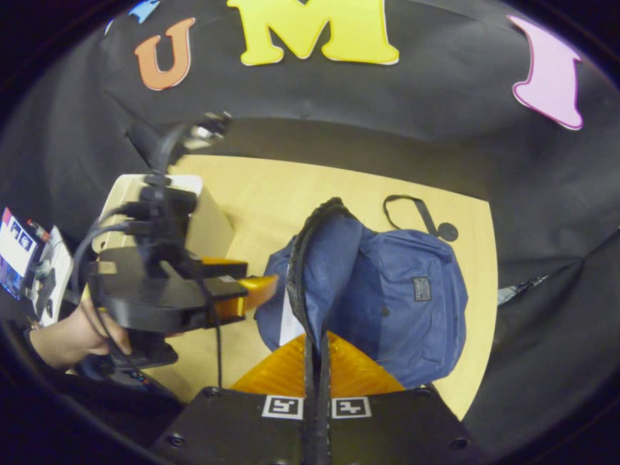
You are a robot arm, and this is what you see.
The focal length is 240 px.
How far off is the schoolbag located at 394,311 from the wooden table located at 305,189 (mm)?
415 millimetres
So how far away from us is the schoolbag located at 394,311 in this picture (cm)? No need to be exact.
39 centimetres
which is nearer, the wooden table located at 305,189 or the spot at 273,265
the spot at 273,265
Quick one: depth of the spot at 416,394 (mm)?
62 millimetres
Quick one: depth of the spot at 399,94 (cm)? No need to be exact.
36 centimetres
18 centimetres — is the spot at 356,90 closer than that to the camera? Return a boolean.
false
